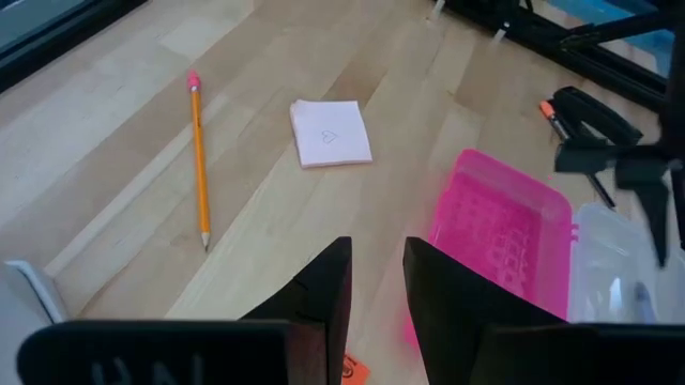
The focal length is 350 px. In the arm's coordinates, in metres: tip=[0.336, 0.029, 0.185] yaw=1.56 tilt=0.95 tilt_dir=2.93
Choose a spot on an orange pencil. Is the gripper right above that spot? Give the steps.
Orange pencil: pixel (198, 160)
Where the gripper would land: (294, 350)
Offset right in the image ≈ -0.102 m
Offset up in the image ≈ 0.158 m
Image right, in the arm's axes = (cos(yaw), sin(yaw)) = (cos(1.56), sin(1.56)) = (0.011, 1.000)
Image up, in the arm's axes = (-sin(yaw), cos(yaw)) = (-1.000, 0.011)
Move = offset right × image right + offset up × image up = -0.102 × (0.011, 1.000) + 0.158 × (-1.000, 0.011) = (-0.159, -0.100) m
New position = tip + move = (0.336, 0.029) + (-0.159, -0.100) = (0.177, -0.071) m
Distance to move = √((-0.159)² + (-0.100)²) = 0.188 m
Lined up (within 0.02 m)? 0.188 ≥ 0.02, so no
